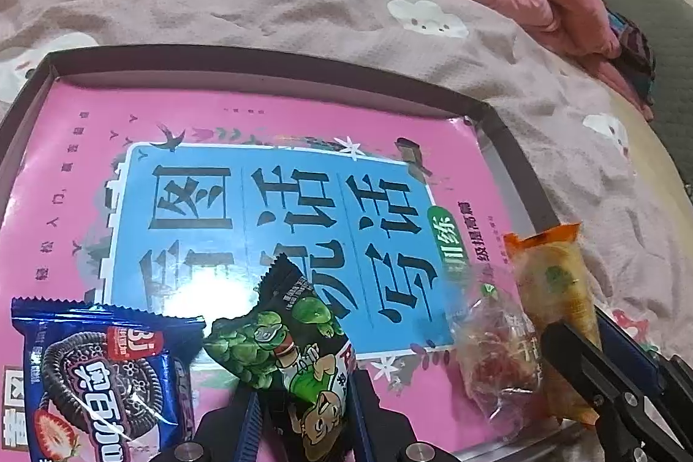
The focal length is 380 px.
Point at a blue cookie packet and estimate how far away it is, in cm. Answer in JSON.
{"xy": [107, 378], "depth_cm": 10.1}
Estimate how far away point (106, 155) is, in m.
0.162
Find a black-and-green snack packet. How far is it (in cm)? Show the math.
Location: (287, 348)
Opposite edges: (261, 400), (349, 341)
Span in pixels = √((349 - 261)² + (400 - 341)²) = 106 px
True span ≈ 3.2 cm
Distance from the camera = focal length · true span / span in pixels = 380 · 3.2 / 106 = 11.5 cm
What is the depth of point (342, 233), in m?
0.179
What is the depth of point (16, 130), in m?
0.133
